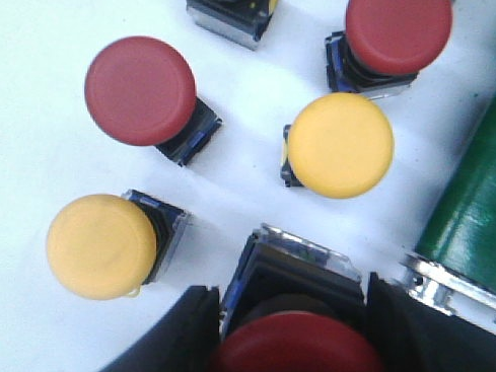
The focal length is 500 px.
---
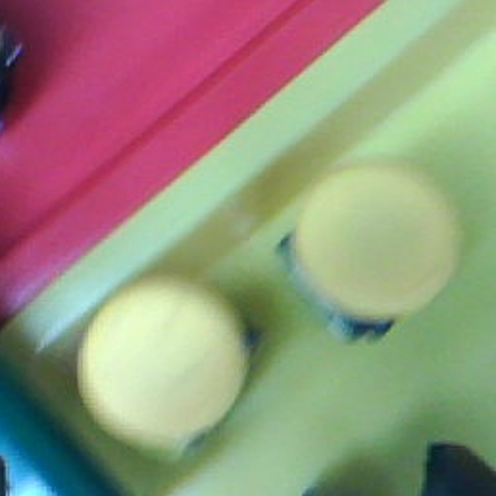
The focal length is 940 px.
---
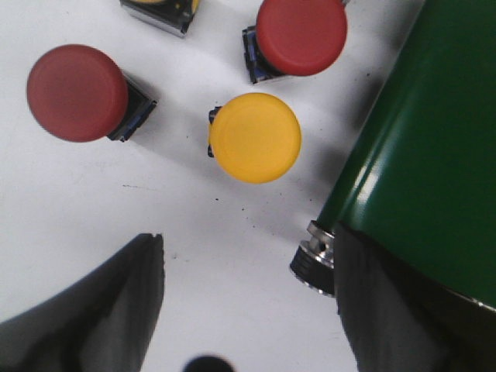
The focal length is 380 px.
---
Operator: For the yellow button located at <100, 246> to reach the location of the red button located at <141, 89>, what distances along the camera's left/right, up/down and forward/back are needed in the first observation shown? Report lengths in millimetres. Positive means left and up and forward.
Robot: -15, 55, -1
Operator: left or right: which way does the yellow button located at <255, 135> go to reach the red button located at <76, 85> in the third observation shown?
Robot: left
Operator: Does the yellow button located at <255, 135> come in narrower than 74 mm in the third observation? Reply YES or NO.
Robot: YES
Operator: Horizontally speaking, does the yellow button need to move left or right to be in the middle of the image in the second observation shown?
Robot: right
